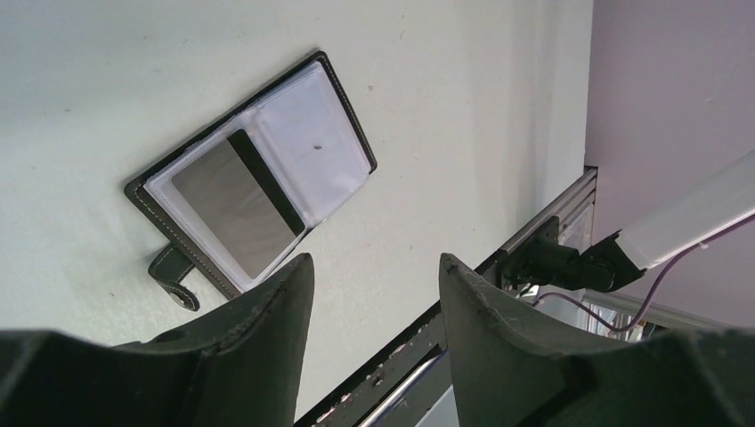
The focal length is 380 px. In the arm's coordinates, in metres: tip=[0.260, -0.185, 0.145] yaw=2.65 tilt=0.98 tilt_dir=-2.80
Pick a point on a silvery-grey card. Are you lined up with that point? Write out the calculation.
Silvery-grey card: pixel (233, 206)
Where the gripper would land if lowered straight down: (229, 212)
Error right in the image ≈ 0.003 m
Error up in the image ≈ 0.003 m
Image right, in the arm's axes = (cos(yaw), sin(yaw)) = (cos(2.65), sin(2.65)) = (-0.882, 0.472)
Image up, in the arm's axes = (-sin(yaw), cos(yaw)) = (-0.472, -0.882)
Move = error right × image right + error up × image up = 0.003 × (-0.882, 0.472) + 0.003 × (-0.472, -0.882) = (-0.004, -0.001) m
New position = tip + move = (0.260, -0.185) + (-0.004, -0.001) = (0.256, -0.186) m
Distance to move = √((-0.004)² + (-0.001)²) = 0.004 m
Lined up (within 0.02 m)? 0.004 < 0.02, so yes
